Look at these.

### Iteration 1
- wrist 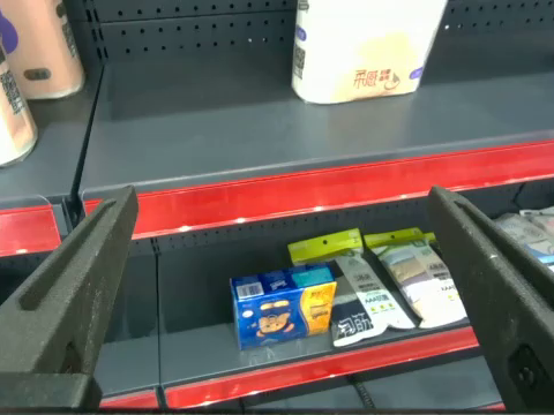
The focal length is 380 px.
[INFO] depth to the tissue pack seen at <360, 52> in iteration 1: 16.1 inches

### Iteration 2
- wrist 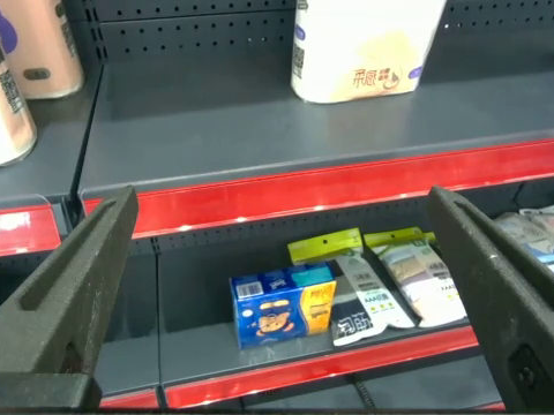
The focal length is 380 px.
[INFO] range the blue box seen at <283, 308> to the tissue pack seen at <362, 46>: 15.5 inches

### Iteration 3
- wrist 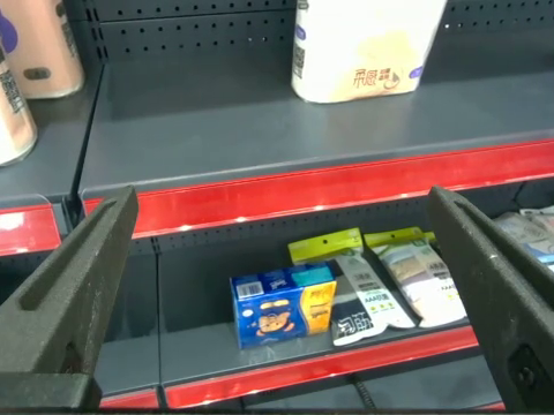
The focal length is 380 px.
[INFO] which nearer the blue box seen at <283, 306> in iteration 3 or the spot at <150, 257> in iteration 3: the blue box seen at <283, 306> in iteration 3
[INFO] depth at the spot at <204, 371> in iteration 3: 24.9 inches
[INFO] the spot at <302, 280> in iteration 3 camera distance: 23.3 inches
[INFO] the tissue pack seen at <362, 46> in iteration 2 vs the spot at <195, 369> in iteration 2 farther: the spot at <195, 369> in iteration 2
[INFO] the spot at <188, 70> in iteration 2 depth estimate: 20.3 inches
